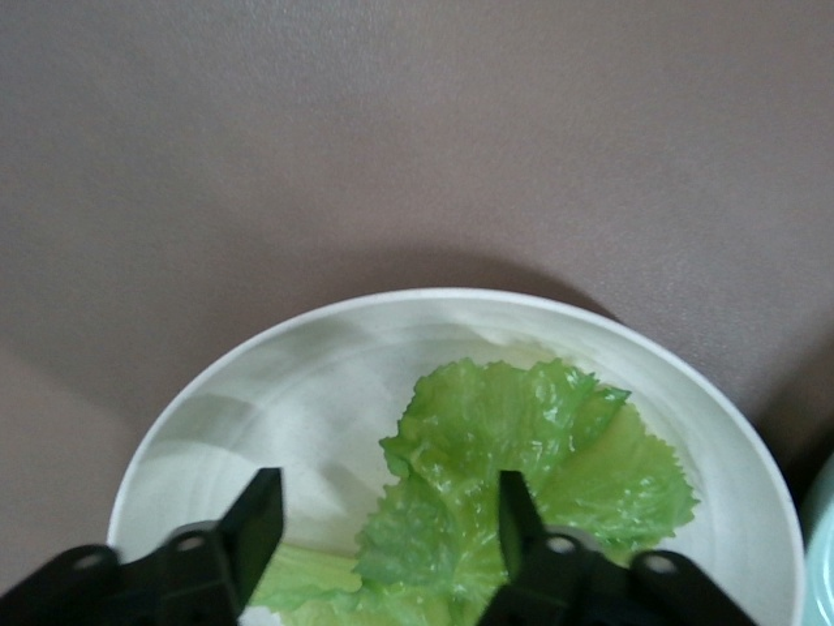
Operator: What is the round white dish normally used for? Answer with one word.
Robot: Serving
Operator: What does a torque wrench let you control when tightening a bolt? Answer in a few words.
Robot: How tightly it is turned
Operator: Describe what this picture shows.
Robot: A black two-fingered gripper is held over a round white dish with green lettuce on it, set on a plain greyish-brown surface.
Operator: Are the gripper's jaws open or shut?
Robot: The gripper's jaws are open.
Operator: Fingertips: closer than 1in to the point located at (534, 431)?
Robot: nope
